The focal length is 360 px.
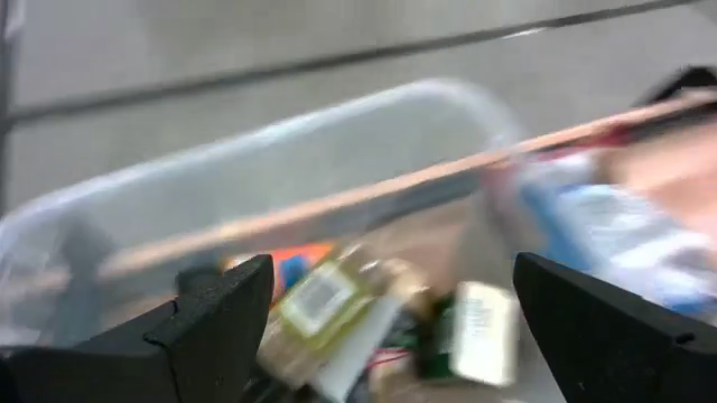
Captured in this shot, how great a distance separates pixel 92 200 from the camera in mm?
176

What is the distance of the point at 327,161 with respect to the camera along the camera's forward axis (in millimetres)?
230

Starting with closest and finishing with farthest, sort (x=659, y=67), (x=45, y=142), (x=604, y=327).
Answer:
(x=604, y=327), (x=45, y=142), (x=659, y=67)

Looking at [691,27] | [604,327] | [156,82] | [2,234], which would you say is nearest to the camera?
[604,327]

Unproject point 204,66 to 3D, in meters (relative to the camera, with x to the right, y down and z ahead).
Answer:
(-0.667, -0.587, 1.529)

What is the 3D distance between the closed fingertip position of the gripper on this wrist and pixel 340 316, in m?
0.114

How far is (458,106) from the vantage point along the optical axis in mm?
209

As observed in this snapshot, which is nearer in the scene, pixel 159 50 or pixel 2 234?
pixel 2 234

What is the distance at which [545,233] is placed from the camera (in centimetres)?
22.8

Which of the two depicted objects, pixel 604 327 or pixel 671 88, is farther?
pixel 671 88

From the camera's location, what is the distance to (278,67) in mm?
1558

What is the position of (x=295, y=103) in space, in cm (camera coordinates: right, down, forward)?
(-27.1, -41.3, 147.7)

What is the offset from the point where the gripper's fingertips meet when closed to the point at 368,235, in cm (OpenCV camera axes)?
(-0.4, 0.9, 22.0)

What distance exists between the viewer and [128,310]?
0.270m

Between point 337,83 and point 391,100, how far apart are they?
1.434 metres

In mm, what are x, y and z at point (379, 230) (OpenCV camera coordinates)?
(16, 23, 332)

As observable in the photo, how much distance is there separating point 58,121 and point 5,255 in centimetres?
153.8

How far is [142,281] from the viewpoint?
0.269 meters

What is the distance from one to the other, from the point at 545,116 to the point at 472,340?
1613 millimetres

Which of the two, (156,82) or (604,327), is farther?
(156,82)

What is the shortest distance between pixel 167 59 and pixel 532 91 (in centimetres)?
160.5

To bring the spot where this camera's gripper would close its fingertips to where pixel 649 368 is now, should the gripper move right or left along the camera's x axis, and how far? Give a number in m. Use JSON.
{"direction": "right", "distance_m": 0.040}

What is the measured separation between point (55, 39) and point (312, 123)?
6.395ft

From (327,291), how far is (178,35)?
1791mm

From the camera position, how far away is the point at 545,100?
1.618m

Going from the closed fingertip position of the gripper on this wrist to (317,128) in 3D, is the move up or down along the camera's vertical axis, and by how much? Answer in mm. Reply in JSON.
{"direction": "up", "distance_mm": 59}

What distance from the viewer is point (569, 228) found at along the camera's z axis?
0.739 ft
